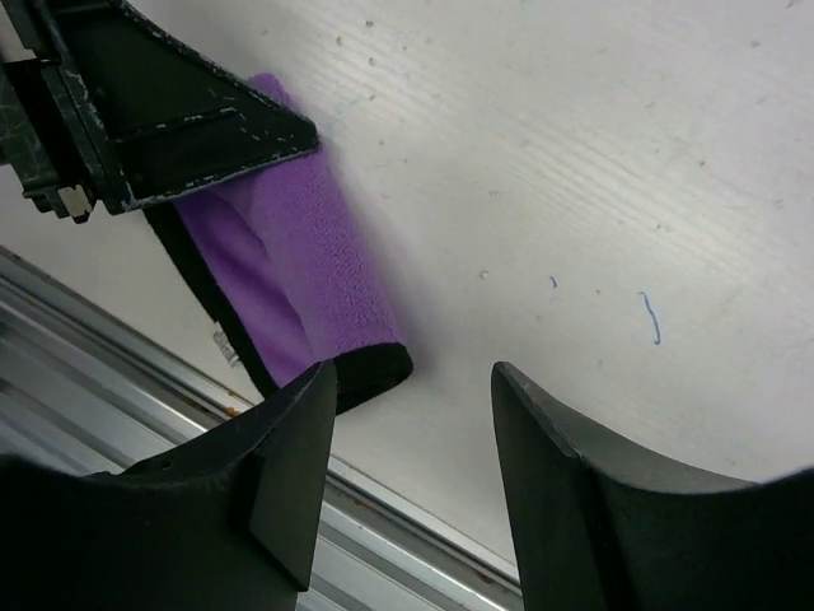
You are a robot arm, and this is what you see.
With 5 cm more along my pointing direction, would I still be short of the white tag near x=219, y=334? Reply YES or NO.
YES

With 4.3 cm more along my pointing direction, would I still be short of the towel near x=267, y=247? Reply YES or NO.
YES

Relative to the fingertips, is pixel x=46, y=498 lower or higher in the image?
Pixel x=46, y=498 is lower in the image.

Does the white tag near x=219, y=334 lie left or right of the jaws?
Pretty sure it's left.

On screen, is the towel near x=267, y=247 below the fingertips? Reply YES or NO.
NO.

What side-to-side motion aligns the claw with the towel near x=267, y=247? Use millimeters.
Around 65 mm to the left.

